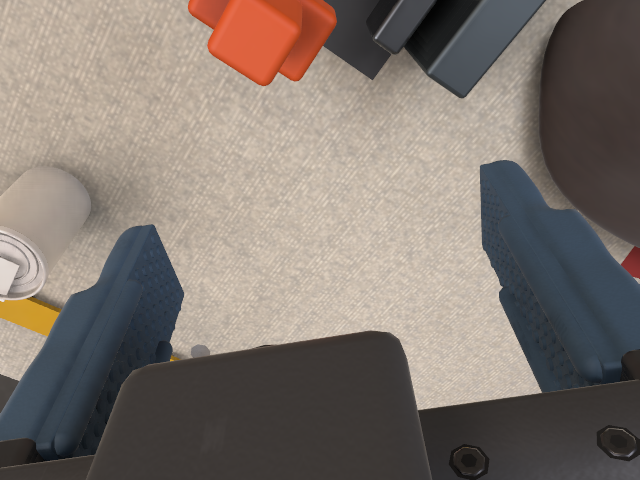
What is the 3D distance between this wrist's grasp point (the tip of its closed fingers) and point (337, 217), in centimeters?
11.6

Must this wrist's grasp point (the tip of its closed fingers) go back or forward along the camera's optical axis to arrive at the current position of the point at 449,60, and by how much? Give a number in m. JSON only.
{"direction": "forward", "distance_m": 0.026}

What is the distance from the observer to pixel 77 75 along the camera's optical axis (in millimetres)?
230

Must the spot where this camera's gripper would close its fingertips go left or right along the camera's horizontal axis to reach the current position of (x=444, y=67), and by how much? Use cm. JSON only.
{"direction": "right", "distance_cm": 4.4}

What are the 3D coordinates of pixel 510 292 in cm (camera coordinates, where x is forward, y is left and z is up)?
(13.3, -4.8, -1.3)

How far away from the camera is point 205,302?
0.997 ft

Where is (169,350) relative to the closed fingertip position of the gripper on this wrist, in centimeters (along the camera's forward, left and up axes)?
(-1.5, 4.2, -3.2)

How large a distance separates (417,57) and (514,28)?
0.113 feet

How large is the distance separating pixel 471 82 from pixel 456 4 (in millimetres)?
28

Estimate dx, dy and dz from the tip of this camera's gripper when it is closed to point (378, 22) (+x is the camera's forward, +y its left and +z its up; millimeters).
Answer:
(34, -21, 78)

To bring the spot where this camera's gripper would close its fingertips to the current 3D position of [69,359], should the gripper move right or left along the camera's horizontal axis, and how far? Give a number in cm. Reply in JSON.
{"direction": "left", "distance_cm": 5.3}

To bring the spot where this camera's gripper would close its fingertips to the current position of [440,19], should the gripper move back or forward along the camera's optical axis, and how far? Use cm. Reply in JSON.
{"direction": "forward", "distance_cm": 3.4}

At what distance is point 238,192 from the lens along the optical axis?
0.867 feet

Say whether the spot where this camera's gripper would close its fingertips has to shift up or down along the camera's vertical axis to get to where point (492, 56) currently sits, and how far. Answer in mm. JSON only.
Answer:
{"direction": "up", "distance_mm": 63}

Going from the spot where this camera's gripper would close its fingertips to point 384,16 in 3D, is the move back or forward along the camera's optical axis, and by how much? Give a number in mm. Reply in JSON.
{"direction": "forward", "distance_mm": 30}

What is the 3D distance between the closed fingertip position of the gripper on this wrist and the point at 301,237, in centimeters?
12.2

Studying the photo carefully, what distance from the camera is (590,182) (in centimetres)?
24.7

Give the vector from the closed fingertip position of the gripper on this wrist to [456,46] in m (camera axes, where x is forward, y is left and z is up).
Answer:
(0.023, -0.047, 0.065)

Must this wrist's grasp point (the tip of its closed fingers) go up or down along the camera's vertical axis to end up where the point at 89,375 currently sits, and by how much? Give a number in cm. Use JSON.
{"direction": "down", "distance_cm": 2.9}
